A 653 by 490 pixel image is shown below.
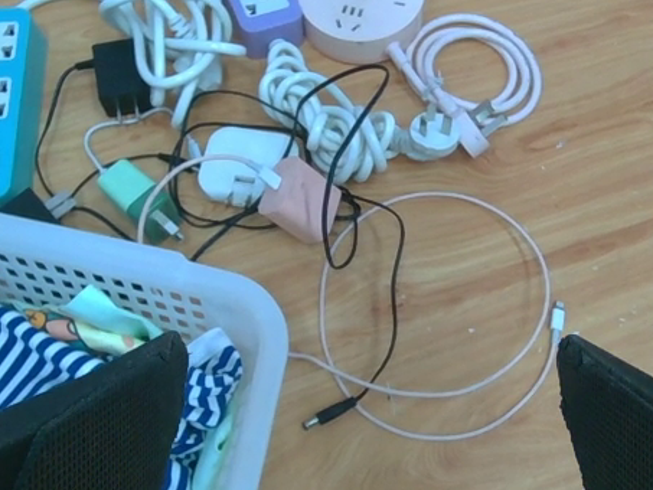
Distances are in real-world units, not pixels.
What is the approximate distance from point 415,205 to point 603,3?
10.43 inches

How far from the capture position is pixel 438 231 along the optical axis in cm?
44.1

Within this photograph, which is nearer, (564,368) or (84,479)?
(84,479)

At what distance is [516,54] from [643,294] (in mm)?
213

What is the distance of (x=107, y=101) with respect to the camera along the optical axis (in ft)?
1.50

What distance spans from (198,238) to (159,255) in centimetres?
11.6

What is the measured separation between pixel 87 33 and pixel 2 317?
26.6 cm

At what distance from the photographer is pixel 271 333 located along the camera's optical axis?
0.30 meters

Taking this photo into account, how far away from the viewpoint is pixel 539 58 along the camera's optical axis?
50.4 centimetres

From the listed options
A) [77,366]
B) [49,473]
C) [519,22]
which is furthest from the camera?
[519,22]

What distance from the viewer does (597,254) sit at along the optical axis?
0.43 m

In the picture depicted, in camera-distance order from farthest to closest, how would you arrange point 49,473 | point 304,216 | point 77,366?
point 304,216 > point 77,366 > point 49,473

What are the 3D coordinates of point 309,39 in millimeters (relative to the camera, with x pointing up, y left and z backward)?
(162, 13, -499)

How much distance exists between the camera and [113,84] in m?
0.46

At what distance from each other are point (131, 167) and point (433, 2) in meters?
0.29

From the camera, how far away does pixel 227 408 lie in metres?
0.33

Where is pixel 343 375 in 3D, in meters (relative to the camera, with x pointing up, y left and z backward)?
(-0.083, -0.012, -0.393)

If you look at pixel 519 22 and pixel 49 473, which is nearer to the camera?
pixel 49 473

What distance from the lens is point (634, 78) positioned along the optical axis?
49.7 centimetres

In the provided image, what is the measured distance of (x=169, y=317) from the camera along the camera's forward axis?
345mm

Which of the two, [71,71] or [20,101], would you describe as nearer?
[20,101]

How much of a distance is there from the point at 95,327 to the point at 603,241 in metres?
0.34

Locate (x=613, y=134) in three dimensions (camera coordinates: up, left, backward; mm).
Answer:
(87, -226, -475)
